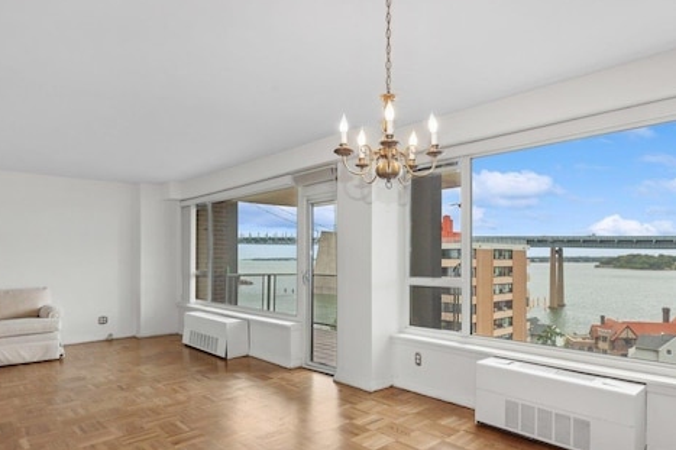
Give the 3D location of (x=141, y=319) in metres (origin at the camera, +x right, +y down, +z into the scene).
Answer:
(-3.14, 1.52, 7.29)

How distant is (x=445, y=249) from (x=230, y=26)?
2.66 m

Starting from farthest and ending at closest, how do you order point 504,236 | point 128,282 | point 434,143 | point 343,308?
point 128,282, point 343,308, point 504,236, point 434,143

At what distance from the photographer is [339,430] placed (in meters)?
3.27

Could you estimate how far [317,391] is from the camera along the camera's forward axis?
4269mm

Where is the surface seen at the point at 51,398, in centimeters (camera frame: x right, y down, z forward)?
(-261, 159, 413)

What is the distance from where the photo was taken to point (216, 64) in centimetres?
297

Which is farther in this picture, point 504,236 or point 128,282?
point 128,282

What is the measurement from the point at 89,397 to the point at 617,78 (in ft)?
16.3

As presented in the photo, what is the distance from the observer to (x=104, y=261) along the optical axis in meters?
7.19

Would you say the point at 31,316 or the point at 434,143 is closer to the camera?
the point at 434,143

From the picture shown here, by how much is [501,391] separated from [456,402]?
69cm

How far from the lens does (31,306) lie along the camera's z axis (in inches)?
242

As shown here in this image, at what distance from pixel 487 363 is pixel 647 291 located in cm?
120

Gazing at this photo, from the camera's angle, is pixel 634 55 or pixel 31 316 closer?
pixel 634 55

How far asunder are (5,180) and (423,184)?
18.7ft

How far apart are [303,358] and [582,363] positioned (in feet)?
10.1

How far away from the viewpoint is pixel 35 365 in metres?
5.51

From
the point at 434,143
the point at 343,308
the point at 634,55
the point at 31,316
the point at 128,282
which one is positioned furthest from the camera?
the point at 128,282

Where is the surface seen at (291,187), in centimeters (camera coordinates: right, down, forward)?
(-57, -45, 571)

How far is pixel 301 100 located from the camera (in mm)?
3643

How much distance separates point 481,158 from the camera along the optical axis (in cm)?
401

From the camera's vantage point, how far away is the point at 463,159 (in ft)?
13.4
